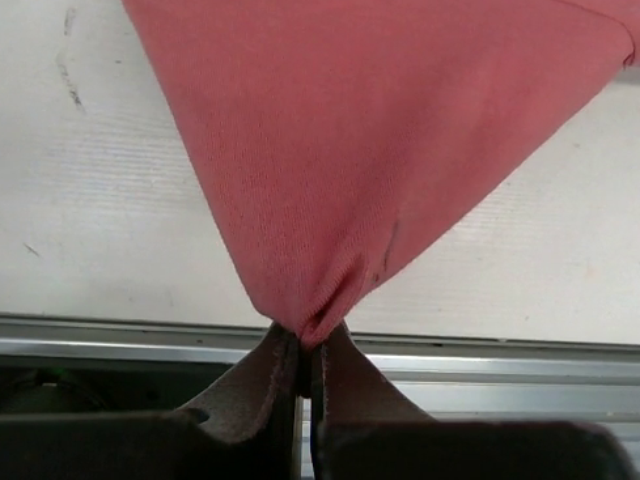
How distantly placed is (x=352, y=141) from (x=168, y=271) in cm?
11.8

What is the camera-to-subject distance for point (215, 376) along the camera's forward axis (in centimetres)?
29.0

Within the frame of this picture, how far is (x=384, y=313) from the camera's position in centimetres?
29.8

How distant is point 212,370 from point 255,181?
0.118 meters

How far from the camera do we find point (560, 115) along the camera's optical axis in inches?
10.61

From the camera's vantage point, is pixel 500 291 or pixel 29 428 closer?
pixel 29 428

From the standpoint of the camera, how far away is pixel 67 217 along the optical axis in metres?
0.258

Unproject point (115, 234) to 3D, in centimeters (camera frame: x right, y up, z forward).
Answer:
(-10.4, 0.3, 26.4)

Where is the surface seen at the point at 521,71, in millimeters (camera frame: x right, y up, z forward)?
(105, 88, 258)

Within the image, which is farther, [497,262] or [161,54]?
[497,262]

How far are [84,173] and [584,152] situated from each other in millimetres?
268

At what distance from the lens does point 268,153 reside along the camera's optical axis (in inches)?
9.51

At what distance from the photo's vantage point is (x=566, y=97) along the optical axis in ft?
0.867

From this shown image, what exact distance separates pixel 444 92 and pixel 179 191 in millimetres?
144

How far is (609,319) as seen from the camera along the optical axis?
321 millimetres

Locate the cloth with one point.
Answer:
[347, 169]

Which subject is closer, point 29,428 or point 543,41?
point 29,428

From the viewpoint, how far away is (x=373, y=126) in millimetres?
256
